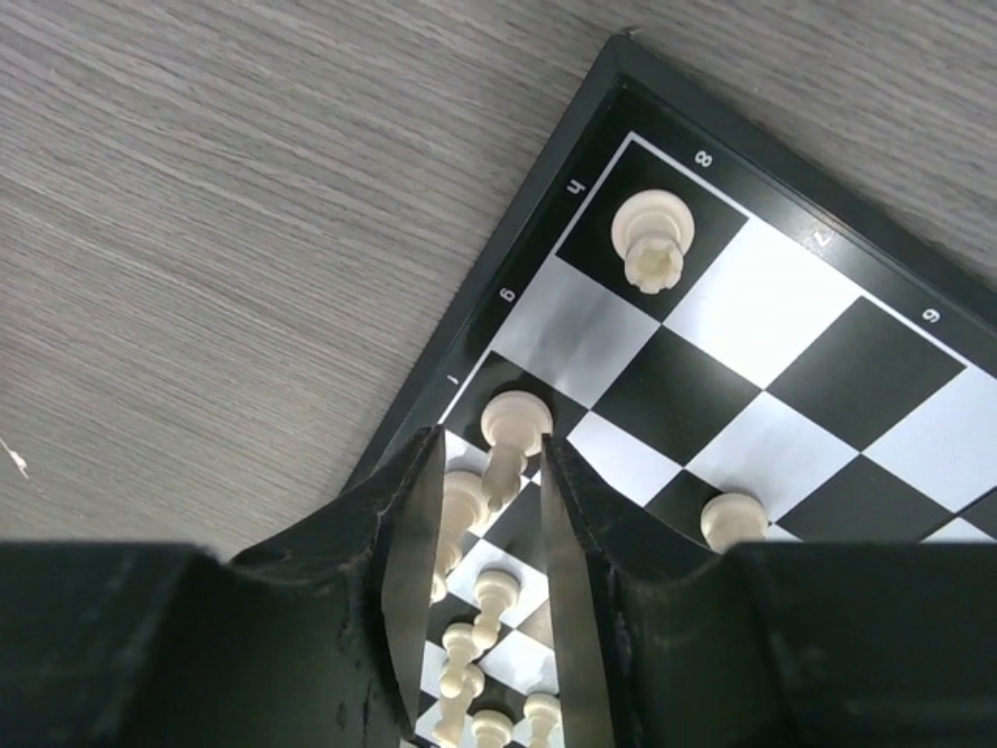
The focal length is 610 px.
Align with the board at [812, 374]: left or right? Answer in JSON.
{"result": "right"}
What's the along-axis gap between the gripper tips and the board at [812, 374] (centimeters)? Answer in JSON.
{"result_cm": 1.3}
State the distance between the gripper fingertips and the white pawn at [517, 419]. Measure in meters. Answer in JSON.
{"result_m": 0.017}
